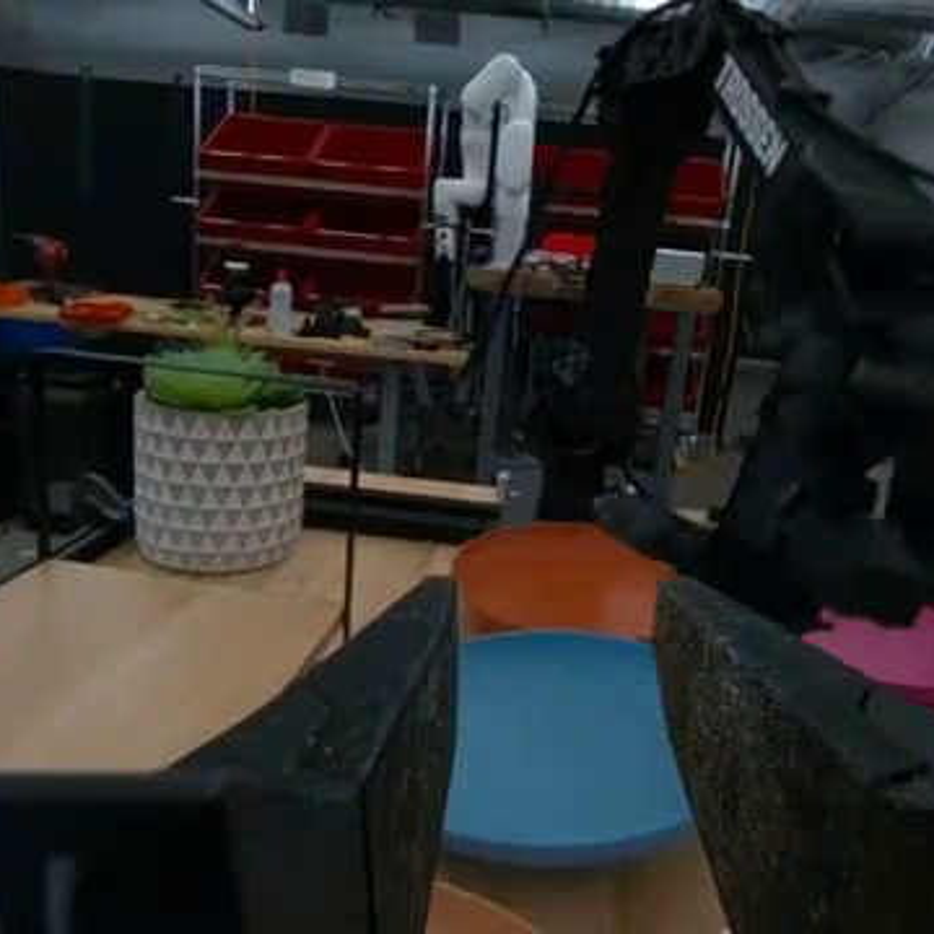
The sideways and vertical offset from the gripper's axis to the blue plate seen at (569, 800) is 2 cm right and 23 cm down.
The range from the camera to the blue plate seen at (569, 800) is 40 cm.
